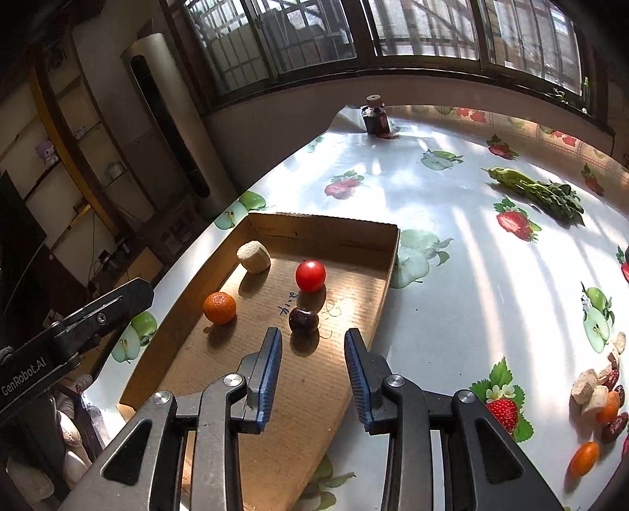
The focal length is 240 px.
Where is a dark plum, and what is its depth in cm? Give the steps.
Location: (304, 319)
Endpoints: (288, 318), (317, 325)
Apparent span = √((317 − 288)² + (325 − 318)²) = 30 px
Physical span ≈ 2.6 cm
Depth = focal length × physical span / apparent span = 240 × 2.6 / 30 = 20.8 cm
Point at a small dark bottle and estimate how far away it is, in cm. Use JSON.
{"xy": [376, 116], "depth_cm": 44.3}
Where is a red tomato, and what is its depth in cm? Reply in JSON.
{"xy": [311, 276], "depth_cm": 22.7}
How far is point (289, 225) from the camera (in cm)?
29.2
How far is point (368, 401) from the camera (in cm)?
7.0
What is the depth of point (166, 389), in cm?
20.7
